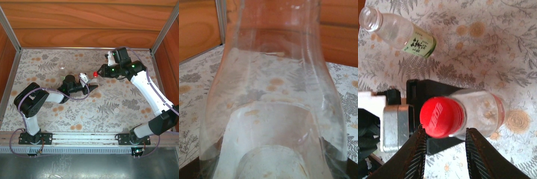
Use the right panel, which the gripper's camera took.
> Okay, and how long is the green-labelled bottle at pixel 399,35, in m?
0.172 m.
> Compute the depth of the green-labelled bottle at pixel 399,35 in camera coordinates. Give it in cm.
30.1 cm.
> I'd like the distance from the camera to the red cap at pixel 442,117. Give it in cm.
10.9 cm.
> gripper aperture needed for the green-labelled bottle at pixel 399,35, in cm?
6.0 cm.
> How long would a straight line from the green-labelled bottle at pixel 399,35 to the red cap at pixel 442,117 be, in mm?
240 mm.
